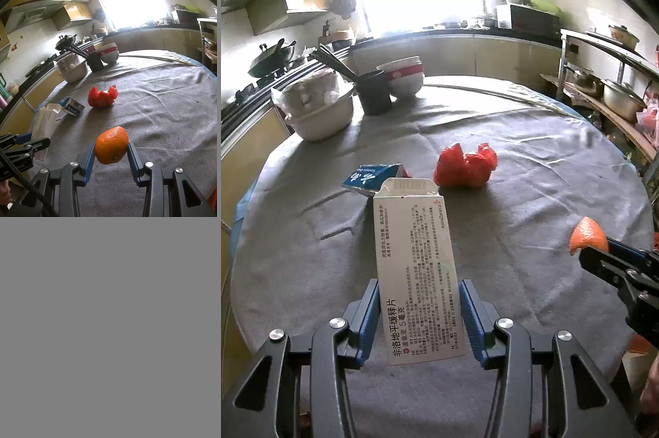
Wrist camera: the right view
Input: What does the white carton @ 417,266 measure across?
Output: 5cm
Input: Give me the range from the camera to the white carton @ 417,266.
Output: 12cm
